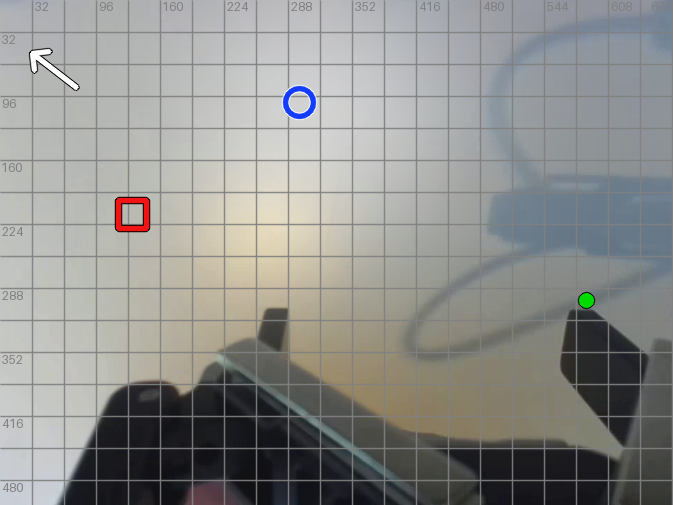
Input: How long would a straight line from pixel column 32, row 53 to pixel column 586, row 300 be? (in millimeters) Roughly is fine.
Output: Straight-line distance, pixel column 32, row 53 to pixel column 586, row 300: 399 mm.
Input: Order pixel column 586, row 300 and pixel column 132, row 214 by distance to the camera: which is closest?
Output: Pixel column 586, row 300 and pixel column 132, row 214 differ in depth, and the closer of them is pixel column 586, row 300.
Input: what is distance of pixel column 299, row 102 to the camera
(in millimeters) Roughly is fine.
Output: The scene depth at pixel column 299, row 102 is 322 mm.
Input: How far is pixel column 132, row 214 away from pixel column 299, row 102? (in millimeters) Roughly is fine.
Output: The segment joining pixel column 132, row 214 and pixel column 299, row 102 has a length of 144 mm.
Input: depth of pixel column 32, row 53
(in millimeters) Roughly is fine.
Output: Pixel column 32, row 53 lies at roughly 355 mm from the camera.
